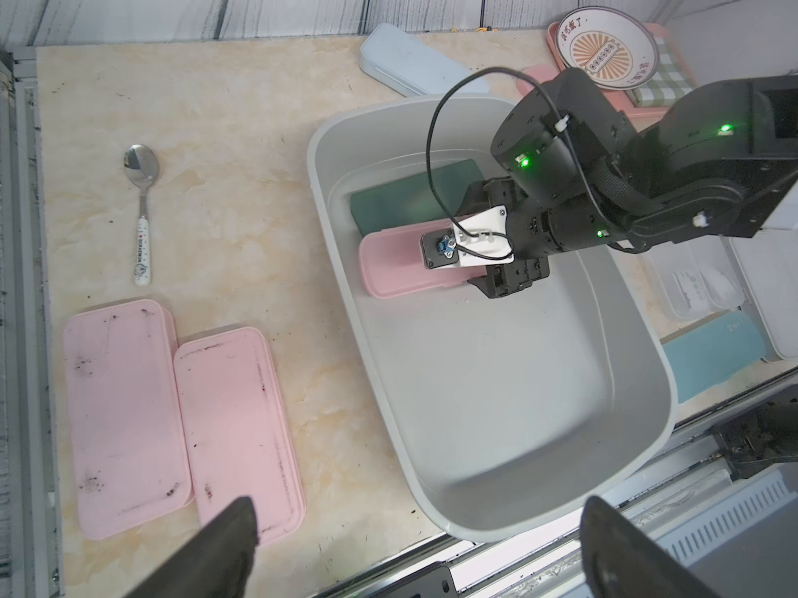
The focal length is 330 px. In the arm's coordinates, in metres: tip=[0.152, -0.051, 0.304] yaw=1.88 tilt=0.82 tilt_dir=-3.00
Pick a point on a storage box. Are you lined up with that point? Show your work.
Storage box: pixel (488, 404)
Where the gripper would land if lowered vertically: (360, 456)
Gap right in the image: about 0.149 m
Gap up in the image: about 0.053 m
Image right, in the arm's axes = (cos(yaw), sin(yaw)) = (cos(1.88), sin(1.88)) = (-0.304, 0.953)
Image up, in the arm's axes = (-sin(yaw), cos(yaw)) = (-0.953, -0.304)
Move = gap right * image right + gap up * image up = 0.149 * (-0.304, 0.953) + 0.053 * (-0.953, -0.304) = (-0.096, 0.126) m
Goal = tip + move = (0.152, -0.051) + (-0.096, 0.126) = (0.056, 0.075) m
Distance to move = sqrt((-0.096)^2 + 0.126^2) = 0.158 m
Lined up (within 0.02 m)? 0.158 >= 0.02, so no
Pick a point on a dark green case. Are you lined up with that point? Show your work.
Dark green case: pixel (401, 202)
Where the gripper would land if lowered vertically: (360, 456)
Gap right in the image: about 0.039 m
Gap up in the image: about 0.289 m
Image right, in the arm's axes = (cos(yaw), sin(yaw)) = (cos(1.88), sin(1.88)) = (-0.304, 0.953)
Image up, in the arm's axes = (-sin(yaw), cos(yaw)) = (-0.953, -0.304)
Move = gap right * image right + gap up * image up = 0.039 * (-0.304, 0.953) + 0.289 * (-0.953, -0.304) = (-0.287, -0.051) m
Goal = tip + move = (0.152, -0.051) + (-0.287, -0.051) = (-0.135, -0.102) m
Distance to move = sqrt((-0.287)^2 + (-0.051)^2) = 0.291 m
Lined up (within 0.02 m)? 0.291 >= 0.02, so no
